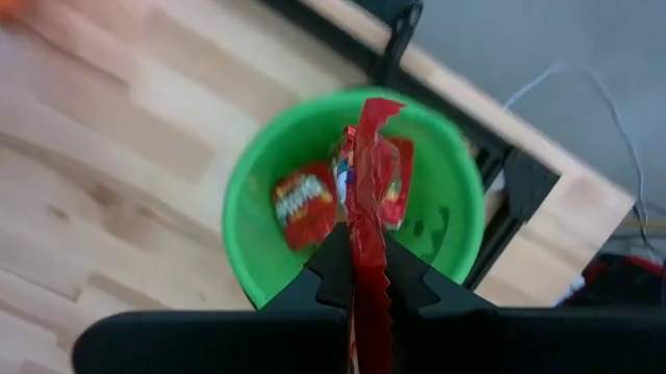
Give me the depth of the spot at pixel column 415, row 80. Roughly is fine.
32 cm from the camera.
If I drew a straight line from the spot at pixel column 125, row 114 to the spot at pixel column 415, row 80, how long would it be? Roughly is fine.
28 cm or so.
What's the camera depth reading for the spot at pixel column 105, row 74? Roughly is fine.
The depth is 32 cm.
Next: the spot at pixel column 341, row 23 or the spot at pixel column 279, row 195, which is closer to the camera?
The spot at pixel column 279, row 195, it seems.
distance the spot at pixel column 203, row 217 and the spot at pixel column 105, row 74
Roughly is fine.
The distance is about 16 cm.
